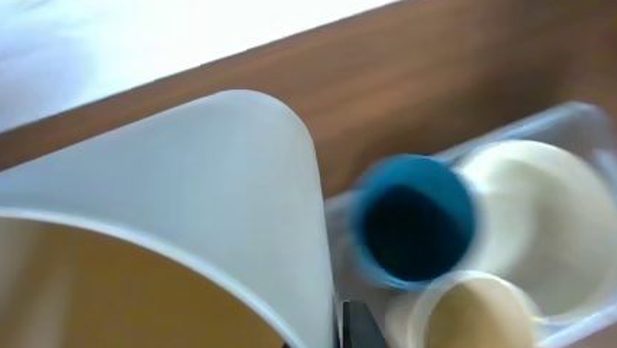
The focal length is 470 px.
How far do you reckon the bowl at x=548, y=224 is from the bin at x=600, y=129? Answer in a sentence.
The real-world distance between the bowl at x=548, y=224 and the bin at x=600, y=129 is approximately 4.3 inches.
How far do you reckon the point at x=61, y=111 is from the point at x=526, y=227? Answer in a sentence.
The real-world distance between the point at x=61, y=111 and the point at x=526, y=227 is approximately 22.1 inches.
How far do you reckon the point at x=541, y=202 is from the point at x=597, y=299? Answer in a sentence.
The real-world distance between the point at x=541, y=202 and the point at x=597, y=299 is approximately 4.6 inches.
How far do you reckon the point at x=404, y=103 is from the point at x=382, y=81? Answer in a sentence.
The real-world distance between the point at x=404, y=103 and the point at x=382, y=81 is approximately 1.6 inches.
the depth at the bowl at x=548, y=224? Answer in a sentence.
The bowl at x=548, y=224 appears at a camera distance of 18.7 inches.
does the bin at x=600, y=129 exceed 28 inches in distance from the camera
no
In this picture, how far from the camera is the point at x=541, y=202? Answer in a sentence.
The photo places the point at x=541, y=202 at a depth of 18.8 inches.
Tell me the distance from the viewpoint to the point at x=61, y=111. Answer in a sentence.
Relative to the camera, the point at x=61, y=111 sits at a depth of 23.4 inches.
